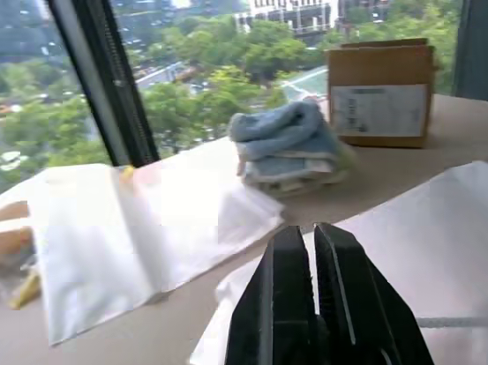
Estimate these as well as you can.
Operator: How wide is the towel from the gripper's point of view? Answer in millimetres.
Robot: 122
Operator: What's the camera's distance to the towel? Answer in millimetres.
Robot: 397
